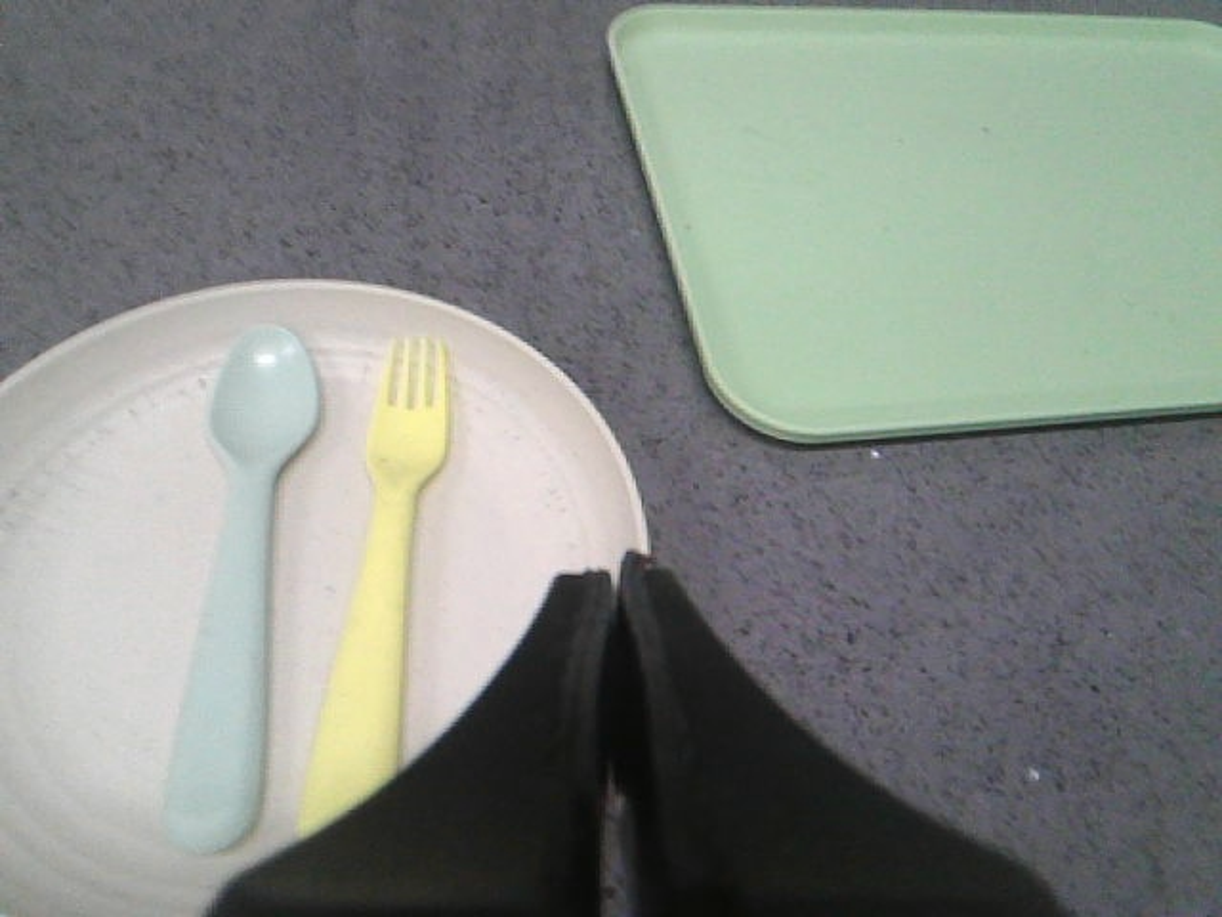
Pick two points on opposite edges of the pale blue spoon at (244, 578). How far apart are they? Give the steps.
Actual span ≈ 15.9 cm
Edges: (212, 851), (274, 328)
Apparent span = sqrt((274 - 212)^2 + (851 - 328)^2) = 527 px
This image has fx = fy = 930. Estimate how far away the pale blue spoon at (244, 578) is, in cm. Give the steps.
Distance from the camera = focal length * actual span / apparent span = 930 * 15.9 / 527 = 28.1 cm
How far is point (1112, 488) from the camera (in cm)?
33.7
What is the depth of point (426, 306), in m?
0.314
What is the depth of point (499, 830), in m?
0.065
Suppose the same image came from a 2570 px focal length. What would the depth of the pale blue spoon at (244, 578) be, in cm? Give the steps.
Distance from the camera = focal length * actual span / apparent span = 2570 * 15.9 / 527 = 77.5 cm
